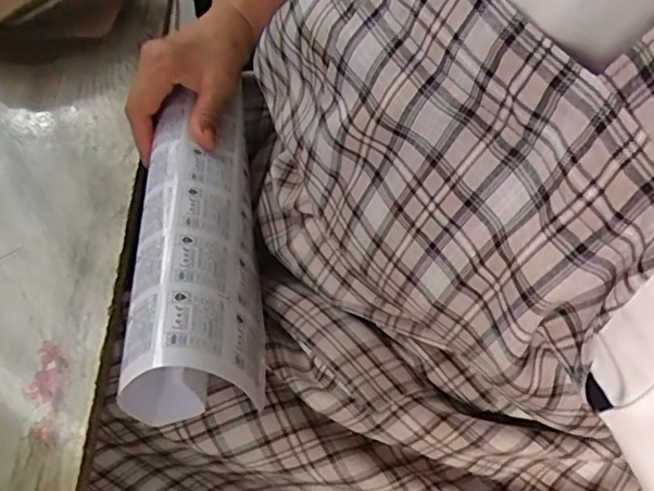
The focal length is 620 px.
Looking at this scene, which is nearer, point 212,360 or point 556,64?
point 556,64

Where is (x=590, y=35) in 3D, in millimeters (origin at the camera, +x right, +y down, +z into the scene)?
(77, -61, 181)

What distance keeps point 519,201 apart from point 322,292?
21.2 centimetres

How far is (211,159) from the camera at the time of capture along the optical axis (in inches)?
17.46

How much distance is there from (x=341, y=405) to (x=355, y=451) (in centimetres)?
3.5

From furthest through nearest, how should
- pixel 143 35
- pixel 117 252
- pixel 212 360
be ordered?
pixel 143 35 > pixel 117 252 > pixel 212 360

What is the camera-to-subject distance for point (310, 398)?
0.364 m

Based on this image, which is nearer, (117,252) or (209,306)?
(209,306)

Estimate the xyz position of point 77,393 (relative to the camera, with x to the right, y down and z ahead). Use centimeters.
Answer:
(-14.7, 8.8, 36.6)

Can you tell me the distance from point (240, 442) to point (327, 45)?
239 millimetres

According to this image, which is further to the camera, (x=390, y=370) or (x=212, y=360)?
(x=390, y=370)

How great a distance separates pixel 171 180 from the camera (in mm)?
428

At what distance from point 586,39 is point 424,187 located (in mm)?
81

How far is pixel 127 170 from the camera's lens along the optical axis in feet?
1.568

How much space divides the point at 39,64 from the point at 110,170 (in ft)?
0.531

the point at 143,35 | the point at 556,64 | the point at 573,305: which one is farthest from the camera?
the point at 143,35

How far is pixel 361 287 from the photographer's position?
0.379m

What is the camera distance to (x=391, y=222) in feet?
0.871

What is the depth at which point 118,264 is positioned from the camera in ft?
1.394

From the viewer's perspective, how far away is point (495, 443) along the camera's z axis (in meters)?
0.343

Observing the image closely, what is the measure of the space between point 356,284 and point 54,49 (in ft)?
1.200

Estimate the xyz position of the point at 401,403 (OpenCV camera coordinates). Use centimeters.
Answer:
(4.3, 9.1, 35.7)

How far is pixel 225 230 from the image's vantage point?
0.408 metres
